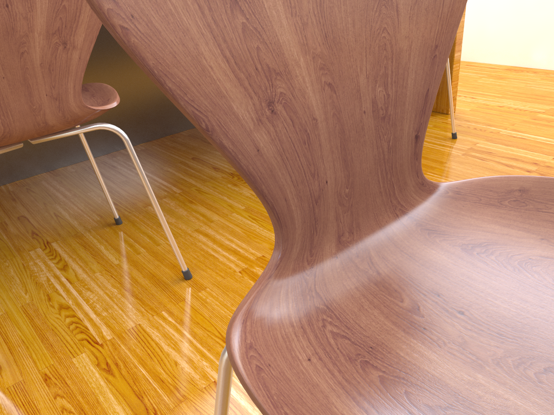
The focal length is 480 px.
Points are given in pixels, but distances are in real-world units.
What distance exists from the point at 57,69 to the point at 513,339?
2.47 ft

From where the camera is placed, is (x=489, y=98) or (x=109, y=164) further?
(x=489, y=98)

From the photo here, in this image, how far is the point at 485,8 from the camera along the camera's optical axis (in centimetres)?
262

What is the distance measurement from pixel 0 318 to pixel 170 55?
3.00 feet

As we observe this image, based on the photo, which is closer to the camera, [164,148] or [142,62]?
[142,62]

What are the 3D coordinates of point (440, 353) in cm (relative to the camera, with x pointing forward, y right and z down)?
(32, 11, 10)

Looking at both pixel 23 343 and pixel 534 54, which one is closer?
pixel 23 343

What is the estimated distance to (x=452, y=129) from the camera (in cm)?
168

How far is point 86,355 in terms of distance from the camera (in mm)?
864

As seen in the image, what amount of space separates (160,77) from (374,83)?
0.65 feet

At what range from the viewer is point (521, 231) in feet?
1.44

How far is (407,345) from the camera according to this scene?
0.33 m

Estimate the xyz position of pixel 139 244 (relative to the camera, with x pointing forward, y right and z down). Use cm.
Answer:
(120, -34, 9)

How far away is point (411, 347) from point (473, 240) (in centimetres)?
15

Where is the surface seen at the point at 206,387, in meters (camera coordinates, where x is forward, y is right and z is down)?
(0.78, -0.11, 0.29)

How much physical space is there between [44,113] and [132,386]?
18.7 inches

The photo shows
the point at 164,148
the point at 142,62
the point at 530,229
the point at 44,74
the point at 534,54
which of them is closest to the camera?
the point at 142,62

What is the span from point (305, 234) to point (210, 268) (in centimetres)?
73

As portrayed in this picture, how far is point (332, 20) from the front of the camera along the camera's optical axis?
37cm

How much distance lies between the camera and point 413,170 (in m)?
0.45

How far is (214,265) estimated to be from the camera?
43.0 inches

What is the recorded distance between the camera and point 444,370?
31 cm

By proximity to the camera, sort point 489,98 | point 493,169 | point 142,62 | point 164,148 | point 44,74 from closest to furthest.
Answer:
point 142,62 → point 44,74 → point 493,169 → point 164,148 → point 489,98
